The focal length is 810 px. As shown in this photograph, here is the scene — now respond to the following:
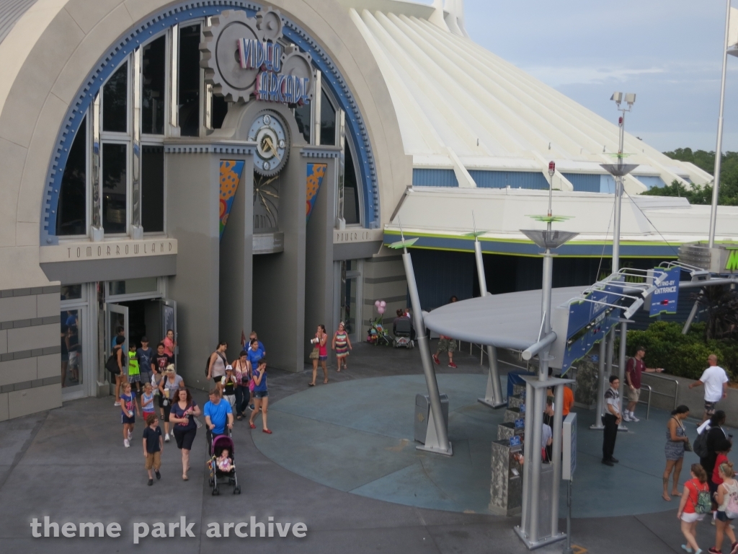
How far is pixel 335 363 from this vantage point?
2319 centimetres

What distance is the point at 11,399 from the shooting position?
1702 centimetres

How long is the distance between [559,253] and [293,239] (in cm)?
766

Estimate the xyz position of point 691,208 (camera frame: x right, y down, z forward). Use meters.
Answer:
(10.66, -2.25, 26.84)

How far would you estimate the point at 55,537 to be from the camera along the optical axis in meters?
11.5

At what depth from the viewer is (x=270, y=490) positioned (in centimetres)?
1352

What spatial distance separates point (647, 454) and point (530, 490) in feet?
17.2

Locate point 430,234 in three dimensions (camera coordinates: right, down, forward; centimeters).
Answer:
(194, -135, 2553)

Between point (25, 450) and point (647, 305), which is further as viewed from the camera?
point (647, 305)

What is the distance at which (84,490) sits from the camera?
43.5 feet

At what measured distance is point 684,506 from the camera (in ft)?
37.1

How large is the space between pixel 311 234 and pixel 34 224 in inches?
312

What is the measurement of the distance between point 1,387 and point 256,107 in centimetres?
887

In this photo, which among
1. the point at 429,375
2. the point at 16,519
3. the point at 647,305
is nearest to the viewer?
the point at 16,519

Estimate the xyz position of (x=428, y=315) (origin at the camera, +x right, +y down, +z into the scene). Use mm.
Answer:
(1071, 694, 14625)

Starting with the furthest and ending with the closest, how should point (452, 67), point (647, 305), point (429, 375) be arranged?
point (452, 67), point (647, 305), point (429, 375)

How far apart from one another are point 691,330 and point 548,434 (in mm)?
10827

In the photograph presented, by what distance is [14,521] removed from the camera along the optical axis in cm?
1195

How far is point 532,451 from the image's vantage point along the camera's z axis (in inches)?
470

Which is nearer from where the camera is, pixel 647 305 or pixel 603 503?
pixel 603 503

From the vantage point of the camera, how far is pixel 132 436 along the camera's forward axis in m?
16.0

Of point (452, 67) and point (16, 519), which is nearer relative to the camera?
point (16, 519)

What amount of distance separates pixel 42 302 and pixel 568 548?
11.8 m
